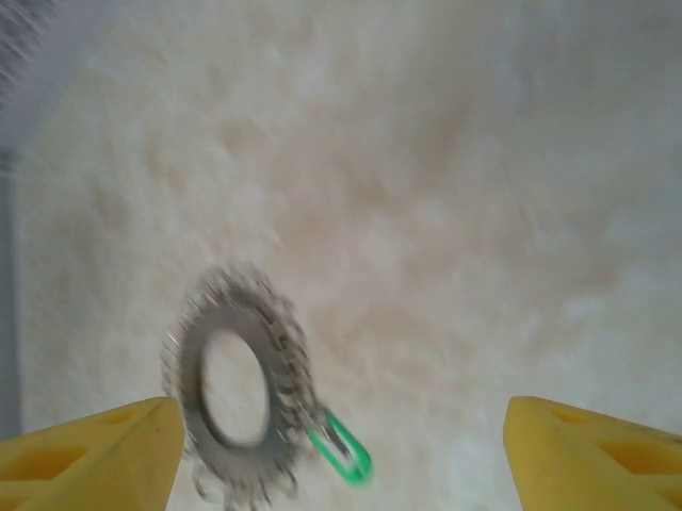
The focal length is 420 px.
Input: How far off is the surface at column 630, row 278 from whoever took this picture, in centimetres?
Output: 15.9 centimetres.
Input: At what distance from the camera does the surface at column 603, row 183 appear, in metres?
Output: 0.165 metres.
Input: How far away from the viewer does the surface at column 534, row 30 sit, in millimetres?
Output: 183 millimetres.
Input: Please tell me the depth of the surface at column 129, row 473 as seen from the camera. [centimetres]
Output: 7.2 centimetres.
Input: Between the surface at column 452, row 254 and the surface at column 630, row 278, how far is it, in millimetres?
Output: 74 millimetres.
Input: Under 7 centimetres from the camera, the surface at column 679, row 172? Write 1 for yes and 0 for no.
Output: 0
